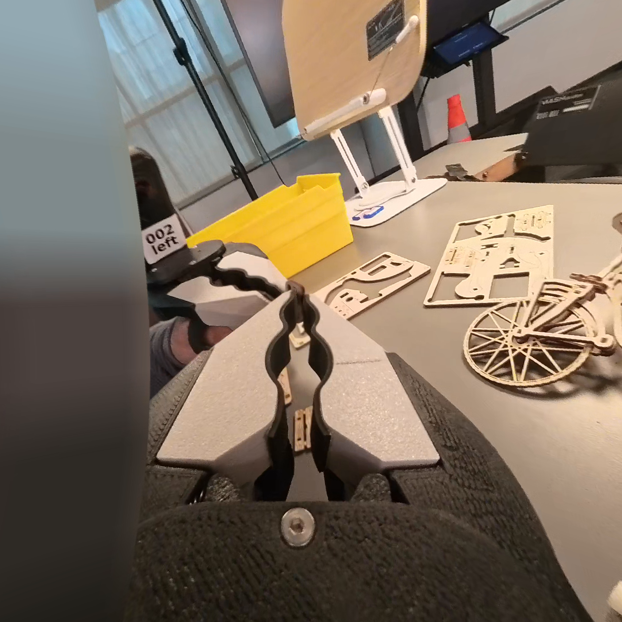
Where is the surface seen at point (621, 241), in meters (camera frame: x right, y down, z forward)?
(0.241, -0.053, 0.242)

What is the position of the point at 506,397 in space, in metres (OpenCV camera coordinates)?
(0.114, 0.052, 0.175)

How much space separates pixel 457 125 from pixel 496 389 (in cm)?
148.7

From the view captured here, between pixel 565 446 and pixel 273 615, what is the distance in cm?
16.8

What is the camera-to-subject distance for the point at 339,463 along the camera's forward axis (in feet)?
0.229

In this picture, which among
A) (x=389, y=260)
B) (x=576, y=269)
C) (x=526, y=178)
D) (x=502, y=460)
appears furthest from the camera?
(x=526, y=178)

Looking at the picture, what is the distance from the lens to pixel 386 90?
1.382 ft

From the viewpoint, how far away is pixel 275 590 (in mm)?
41

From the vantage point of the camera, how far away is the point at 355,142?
2770 mm

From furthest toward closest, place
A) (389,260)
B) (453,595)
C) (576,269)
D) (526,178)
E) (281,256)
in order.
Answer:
1. (526,178)
2. (281,256)
3. (389,260)
4. (576,269)
5. (453,595)

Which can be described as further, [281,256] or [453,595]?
[281,256]

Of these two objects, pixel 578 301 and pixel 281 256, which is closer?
pixel 578 301

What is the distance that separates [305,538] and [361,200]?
0.635 meters

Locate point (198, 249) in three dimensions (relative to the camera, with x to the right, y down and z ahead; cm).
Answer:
(-9.8, -5.2, 25.2)

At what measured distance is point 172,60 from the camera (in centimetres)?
227.3

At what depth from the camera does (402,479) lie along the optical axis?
6.0 centimetres

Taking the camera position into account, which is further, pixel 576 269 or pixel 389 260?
pixel 389 260

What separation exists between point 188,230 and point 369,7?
2.499 meters

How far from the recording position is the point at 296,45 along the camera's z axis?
565mm

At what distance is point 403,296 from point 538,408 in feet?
0.514

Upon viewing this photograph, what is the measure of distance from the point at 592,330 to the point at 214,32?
3110 mm

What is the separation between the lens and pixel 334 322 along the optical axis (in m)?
0.112

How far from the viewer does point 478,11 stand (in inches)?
50.66
